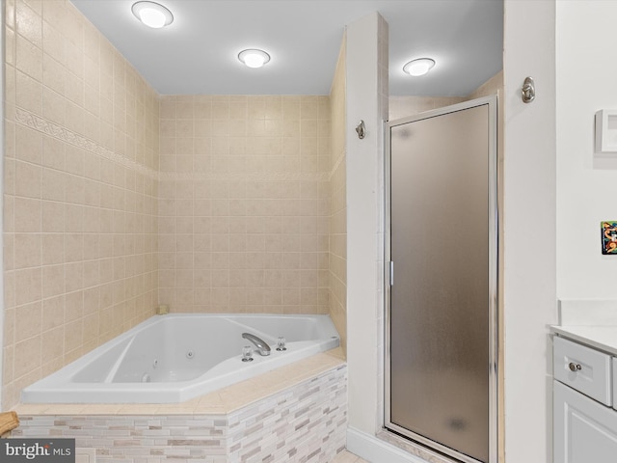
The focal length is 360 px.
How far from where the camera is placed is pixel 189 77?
8.77 ft

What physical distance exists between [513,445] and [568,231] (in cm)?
88

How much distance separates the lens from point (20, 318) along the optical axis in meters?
1.49

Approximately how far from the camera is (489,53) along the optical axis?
2.33m

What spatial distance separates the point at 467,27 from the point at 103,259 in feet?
8.20

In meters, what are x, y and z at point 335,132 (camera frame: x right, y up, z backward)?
(0.20, 0.71, -2.57)

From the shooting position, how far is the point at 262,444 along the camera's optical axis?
154 cm

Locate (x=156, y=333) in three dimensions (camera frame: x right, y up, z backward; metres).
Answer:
(-1.13, -0.76, -2.67)

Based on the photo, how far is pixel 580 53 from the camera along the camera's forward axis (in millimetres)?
1386

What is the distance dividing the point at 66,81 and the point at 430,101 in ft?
8.59

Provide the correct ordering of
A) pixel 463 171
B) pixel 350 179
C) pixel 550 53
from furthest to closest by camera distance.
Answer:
1. pixel 350 179
2. pixel 463 171
3. pixel 550 53

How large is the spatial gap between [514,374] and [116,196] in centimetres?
237

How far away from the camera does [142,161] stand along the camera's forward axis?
2.68 metres

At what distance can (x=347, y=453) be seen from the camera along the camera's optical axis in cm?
194

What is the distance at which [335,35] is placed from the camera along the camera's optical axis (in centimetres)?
211

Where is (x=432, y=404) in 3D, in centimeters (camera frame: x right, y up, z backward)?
(61, -85, -175)

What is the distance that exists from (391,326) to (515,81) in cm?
126

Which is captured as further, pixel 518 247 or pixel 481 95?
pixel 481 95

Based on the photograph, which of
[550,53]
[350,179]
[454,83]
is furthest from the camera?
[454,83]

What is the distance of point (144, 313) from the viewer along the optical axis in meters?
2.73

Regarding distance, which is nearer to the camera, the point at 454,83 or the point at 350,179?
the point at 350,179

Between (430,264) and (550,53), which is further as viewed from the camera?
(430,264)

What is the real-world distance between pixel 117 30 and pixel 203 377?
77.4 inches
